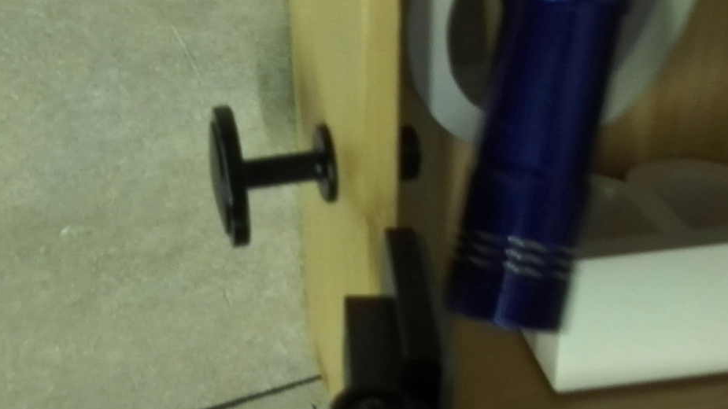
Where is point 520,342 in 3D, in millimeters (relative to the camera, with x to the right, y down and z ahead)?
(43, 38, 233)

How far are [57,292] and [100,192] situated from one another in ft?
0.10

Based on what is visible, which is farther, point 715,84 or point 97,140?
point 715,84

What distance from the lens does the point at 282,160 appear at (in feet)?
0.57

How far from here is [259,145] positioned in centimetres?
22.0

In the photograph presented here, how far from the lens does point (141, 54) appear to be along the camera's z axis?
0.653ft

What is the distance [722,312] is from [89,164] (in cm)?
16.2

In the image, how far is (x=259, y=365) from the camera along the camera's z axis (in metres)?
0.25

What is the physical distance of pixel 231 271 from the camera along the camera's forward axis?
0.769ft

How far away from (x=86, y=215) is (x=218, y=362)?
0.207 feet

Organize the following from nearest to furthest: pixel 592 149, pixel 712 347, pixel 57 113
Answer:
pixel 592 149 → pixel 57 113 → pixel 712 347

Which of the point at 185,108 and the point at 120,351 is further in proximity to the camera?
the point at 120,351

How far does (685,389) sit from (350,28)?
138 mm

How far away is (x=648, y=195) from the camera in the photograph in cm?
22.5

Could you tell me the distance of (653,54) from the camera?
0.18 meters

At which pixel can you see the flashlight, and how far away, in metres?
(555, 94), 0.160 metres

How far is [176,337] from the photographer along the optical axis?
0.784ft

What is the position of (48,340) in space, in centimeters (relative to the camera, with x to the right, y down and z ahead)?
(-8.8, 3.8, 22.6)
